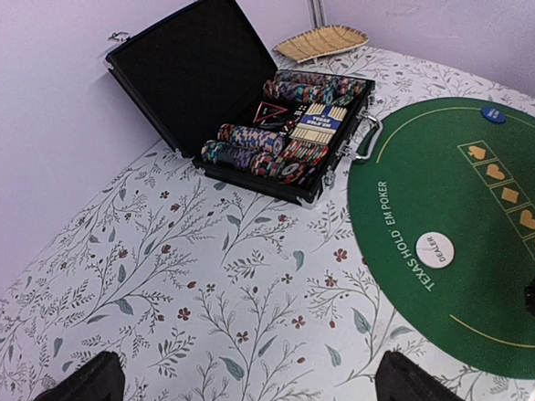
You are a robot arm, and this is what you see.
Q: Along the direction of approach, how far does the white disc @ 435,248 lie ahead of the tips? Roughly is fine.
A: 21 cm
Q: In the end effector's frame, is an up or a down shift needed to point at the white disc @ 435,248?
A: down
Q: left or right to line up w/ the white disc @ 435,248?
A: right
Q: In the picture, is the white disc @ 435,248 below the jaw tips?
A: no
